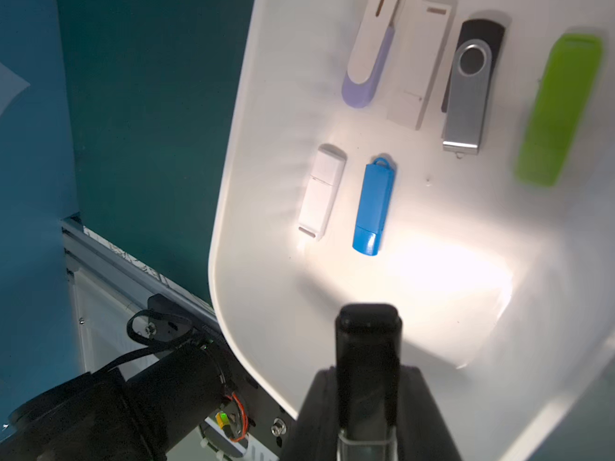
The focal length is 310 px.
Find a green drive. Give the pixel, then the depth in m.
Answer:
[560,107], 0.119 m

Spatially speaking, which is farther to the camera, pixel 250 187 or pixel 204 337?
pixel 204 337

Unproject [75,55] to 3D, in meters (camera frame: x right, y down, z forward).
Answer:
(-0.230, -0.166, 0.349)

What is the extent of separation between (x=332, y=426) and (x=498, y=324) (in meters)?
0.125

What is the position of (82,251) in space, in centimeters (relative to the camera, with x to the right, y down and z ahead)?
(-26.9, 2.3, 43.1)

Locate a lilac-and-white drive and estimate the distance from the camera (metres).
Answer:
(370, 49), 0.161 metres

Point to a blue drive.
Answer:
(372,209)

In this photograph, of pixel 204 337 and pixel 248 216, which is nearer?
pixel 248 216

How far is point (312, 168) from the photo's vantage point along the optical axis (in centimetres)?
20.2

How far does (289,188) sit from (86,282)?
1.178ft

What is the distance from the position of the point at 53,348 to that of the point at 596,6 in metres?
0.641

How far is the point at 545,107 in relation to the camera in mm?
122

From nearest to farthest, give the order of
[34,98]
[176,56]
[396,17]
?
[396,17] → [176,56] → [34,98]

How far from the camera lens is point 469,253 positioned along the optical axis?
6.20 inches

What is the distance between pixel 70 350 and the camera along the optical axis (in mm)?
513

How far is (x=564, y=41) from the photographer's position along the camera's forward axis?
11.4 cm

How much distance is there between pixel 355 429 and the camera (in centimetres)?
8.6

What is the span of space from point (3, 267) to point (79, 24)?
274mm

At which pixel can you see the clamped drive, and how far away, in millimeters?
[368, 335], 80 millimeters

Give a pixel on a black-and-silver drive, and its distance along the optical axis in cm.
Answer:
(469,87), 13.5 cm

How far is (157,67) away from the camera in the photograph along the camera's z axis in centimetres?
27.6

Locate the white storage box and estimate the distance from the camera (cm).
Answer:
(229, 238), 19.0 cm

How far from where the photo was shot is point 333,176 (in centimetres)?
19.5
